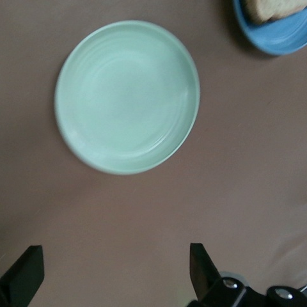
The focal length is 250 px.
**Let's figure out how wide the green plate @ [127, 96] is.
a. 11.5 cm b. 20.8 cm**
b.

